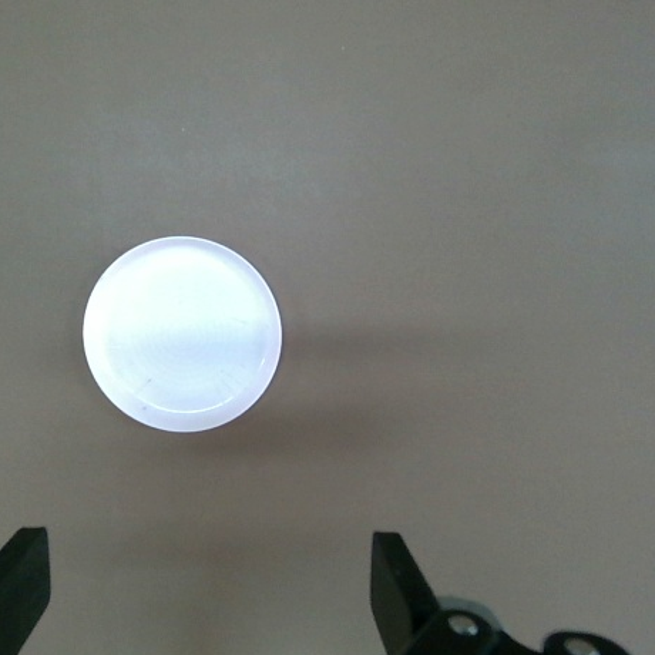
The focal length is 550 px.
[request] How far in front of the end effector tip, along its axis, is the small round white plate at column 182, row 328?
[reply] 376 millimeters or so.
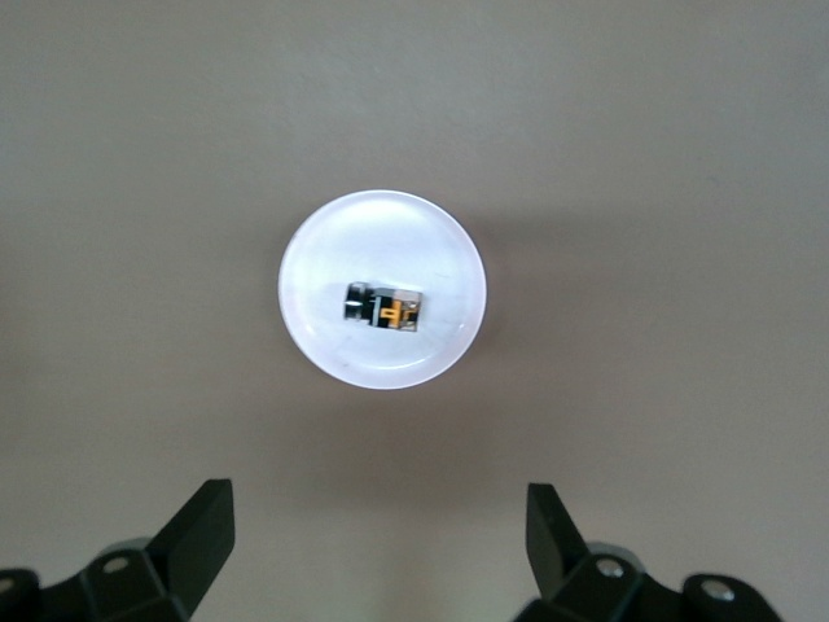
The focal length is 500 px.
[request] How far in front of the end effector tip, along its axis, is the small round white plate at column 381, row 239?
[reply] 305 millimeters or so.
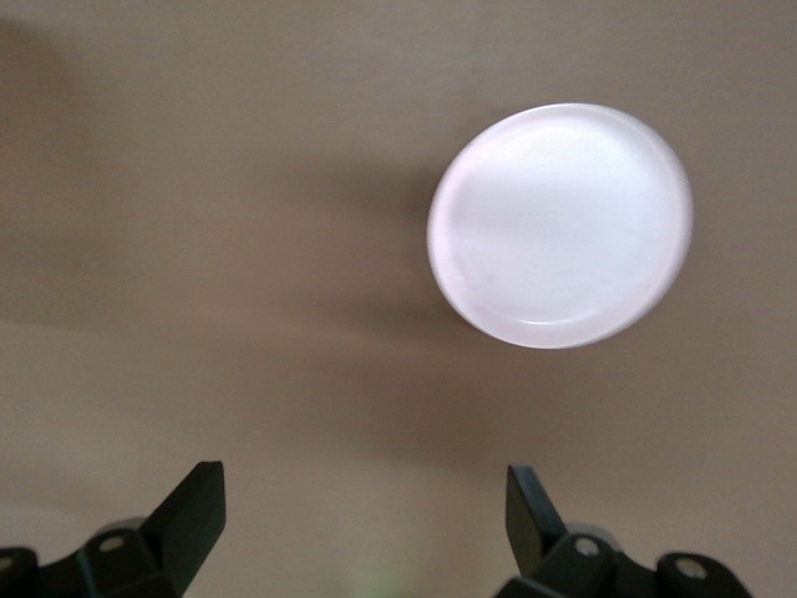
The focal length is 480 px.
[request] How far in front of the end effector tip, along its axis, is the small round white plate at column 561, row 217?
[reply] 220 millimeters or so.
